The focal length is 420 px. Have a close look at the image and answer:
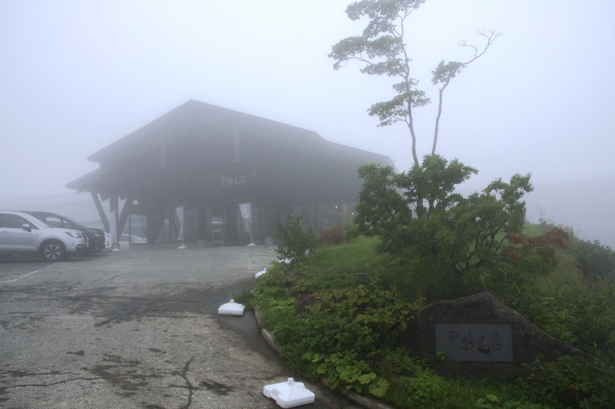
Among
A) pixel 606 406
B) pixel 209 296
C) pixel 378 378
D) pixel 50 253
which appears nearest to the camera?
pixel 606 406

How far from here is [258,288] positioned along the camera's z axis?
8844 millimetres

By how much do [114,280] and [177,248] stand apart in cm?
1121

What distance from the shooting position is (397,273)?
7.11 metres

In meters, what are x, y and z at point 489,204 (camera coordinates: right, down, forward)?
(2.50, 0.00, 5.75)

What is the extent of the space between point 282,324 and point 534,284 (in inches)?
149

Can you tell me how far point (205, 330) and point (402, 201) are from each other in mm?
3849

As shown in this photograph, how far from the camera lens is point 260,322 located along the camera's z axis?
23.4 feet

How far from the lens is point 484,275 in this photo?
616 cm

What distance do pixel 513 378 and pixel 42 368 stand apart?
562 centimetres

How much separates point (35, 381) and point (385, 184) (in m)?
5.24

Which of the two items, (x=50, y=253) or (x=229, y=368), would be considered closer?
(x=229, y=368)

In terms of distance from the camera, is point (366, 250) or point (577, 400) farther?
point (366, 250)

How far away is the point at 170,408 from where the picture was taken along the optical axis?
4.19 m

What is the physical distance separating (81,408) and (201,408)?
113 centimetres

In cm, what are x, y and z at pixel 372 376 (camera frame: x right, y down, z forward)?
(77, 205, 497)

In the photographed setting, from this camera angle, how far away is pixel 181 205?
23.9 m

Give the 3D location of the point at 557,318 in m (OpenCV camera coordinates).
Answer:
(3.30, 1.51, 5.52)

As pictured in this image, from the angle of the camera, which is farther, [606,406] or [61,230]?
[61,230]

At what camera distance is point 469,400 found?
4527 millimetres

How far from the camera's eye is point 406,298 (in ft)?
20.5

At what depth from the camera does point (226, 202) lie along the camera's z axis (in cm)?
2327

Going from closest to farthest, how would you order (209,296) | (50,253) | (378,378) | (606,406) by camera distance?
(606,406), (378,378), (209,296), (50,253)
